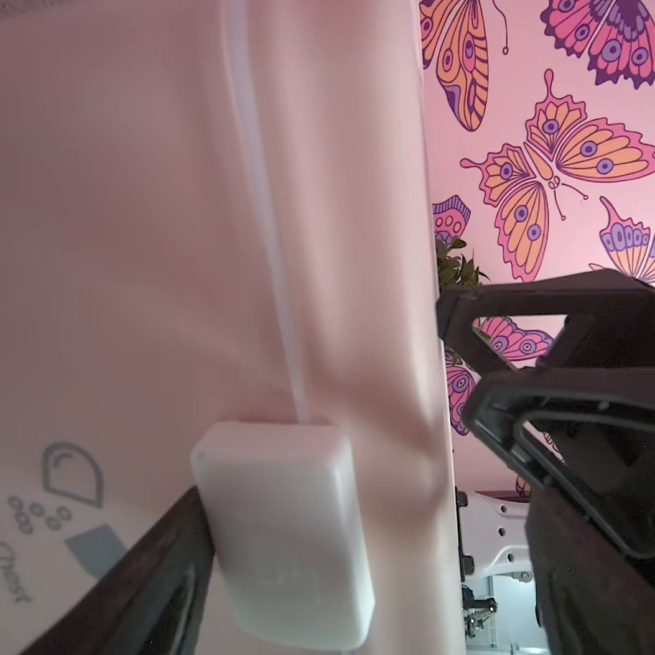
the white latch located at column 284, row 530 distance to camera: 82 mm
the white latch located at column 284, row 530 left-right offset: left by 18 mm
